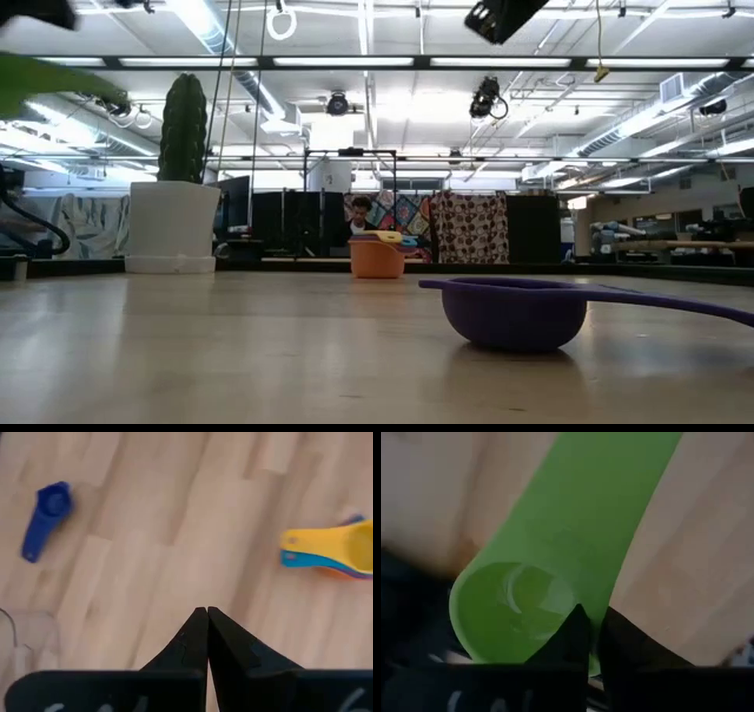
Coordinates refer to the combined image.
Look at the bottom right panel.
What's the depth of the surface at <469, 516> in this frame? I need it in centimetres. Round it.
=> It's about 25 cm away.
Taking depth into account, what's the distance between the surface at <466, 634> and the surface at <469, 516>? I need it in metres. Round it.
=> roughly 0.16 m
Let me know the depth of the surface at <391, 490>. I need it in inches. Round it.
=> The depth is 10 in.
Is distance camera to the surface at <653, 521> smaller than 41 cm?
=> Yes
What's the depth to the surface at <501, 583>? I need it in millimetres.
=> Estimated at 123 mm.
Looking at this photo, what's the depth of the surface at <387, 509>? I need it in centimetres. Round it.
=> I'd say 26 cm.
